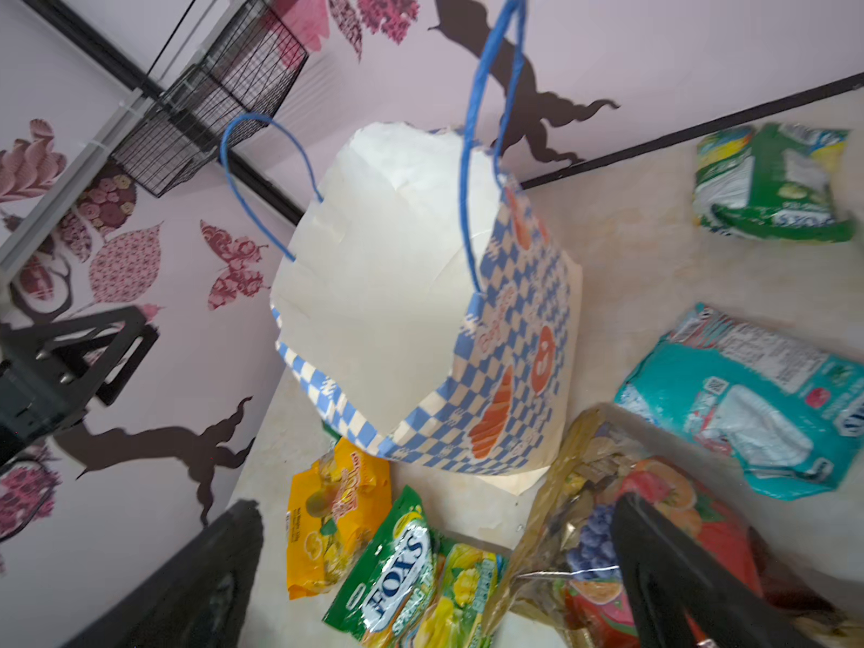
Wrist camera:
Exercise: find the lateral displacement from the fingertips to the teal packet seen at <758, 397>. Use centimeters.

right 25 centimeters

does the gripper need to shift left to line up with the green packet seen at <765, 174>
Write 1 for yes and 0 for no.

0

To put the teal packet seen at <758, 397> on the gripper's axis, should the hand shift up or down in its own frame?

down

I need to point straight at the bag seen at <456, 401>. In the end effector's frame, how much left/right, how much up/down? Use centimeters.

right 1 centimeter / down 5 centimeters

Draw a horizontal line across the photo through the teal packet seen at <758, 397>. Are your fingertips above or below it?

below

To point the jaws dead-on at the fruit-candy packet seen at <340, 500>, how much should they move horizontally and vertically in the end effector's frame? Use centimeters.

left 12 centimeters / down 30 centimeters

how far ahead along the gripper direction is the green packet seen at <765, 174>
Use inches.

12 inches

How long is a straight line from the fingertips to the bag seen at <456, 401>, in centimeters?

12 centimeters

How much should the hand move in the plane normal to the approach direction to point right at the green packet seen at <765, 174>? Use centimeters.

right 32 centimeters / up 4 centimeters

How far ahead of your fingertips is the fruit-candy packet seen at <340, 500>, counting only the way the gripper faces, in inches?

9 inches

